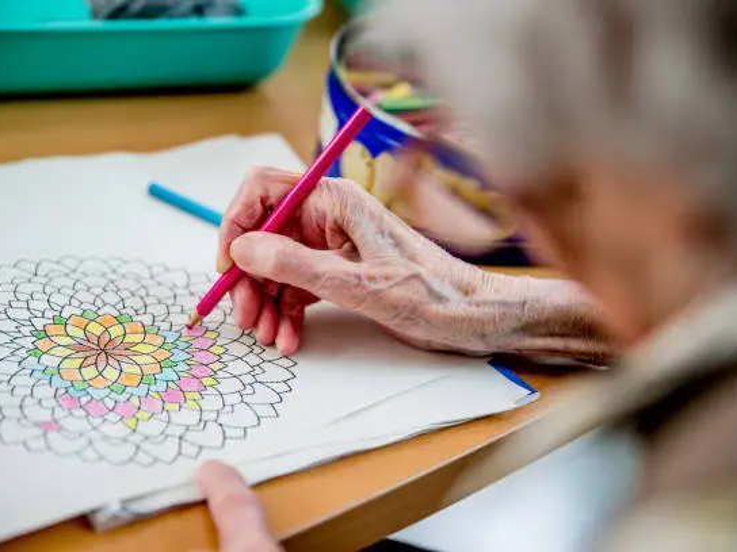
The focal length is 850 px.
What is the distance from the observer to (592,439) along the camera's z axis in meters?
0.39

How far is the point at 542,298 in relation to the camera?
63 cm

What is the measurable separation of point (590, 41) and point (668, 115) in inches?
1.5

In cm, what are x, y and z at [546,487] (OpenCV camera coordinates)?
(16, 19, 74)

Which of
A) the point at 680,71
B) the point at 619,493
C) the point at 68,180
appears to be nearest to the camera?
the point at 680,71

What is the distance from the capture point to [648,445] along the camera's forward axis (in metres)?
0.33

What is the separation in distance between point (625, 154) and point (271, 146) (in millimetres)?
584

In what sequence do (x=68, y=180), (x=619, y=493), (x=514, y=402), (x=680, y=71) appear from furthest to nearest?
(x=68, y=180), (x=514, y=402), (x=619, y=493), (x=680, y=71)

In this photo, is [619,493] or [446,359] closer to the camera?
[619,493]

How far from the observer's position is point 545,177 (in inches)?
13.8

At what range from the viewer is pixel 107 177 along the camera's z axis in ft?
2.51

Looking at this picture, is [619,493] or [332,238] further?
[332,238]

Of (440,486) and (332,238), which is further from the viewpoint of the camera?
(332,238)

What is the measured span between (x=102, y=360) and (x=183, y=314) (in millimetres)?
80

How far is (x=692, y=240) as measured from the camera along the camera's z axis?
315mm

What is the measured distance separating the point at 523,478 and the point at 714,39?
51cm

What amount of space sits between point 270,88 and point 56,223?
1.23 feet

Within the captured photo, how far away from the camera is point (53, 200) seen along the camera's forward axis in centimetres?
72

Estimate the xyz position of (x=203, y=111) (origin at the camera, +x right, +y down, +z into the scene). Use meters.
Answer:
(-0.18, -0.18, 0.91)

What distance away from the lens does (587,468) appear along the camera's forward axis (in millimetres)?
478

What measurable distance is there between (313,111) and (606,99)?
0.68 meters

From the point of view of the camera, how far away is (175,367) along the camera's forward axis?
564mm

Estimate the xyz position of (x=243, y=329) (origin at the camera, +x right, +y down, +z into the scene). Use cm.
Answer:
(-9, 4, 62)
